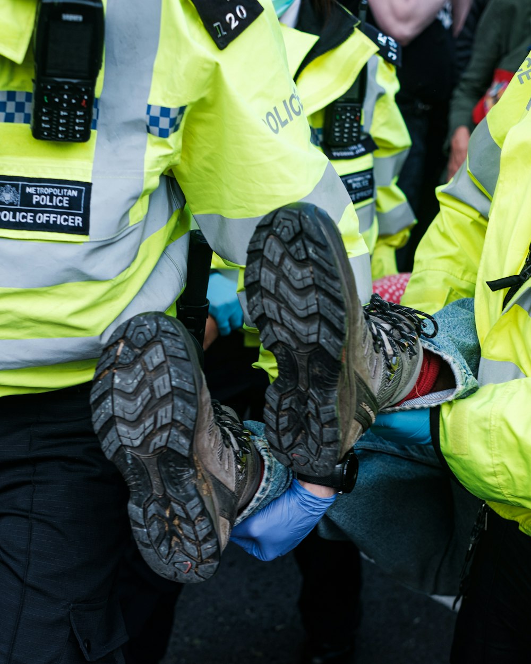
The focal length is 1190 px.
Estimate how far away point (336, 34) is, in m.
1.68
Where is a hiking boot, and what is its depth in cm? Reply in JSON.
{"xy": [323, 340], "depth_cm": 120.5}
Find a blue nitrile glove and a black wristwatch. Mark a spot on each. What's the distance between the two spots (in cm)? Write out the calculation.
Blue nitrile glove: pixel (281, 523), depth ≈ 138.6 cm
Black wristwatch: pixel (337, 475), depth ≈ 135.9 cm
Gap across the image ≈ 8.8 cm
Depth gap = 138.6 - 135.9 = 2.7 cm
Distance = sqrt(gap across the image^2 + depth gap^2) = sqrt(8.8^2 + 2.7^2) = 9.2 cm
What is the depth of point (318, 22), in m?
1.70
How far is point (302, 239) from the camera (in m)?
1.19
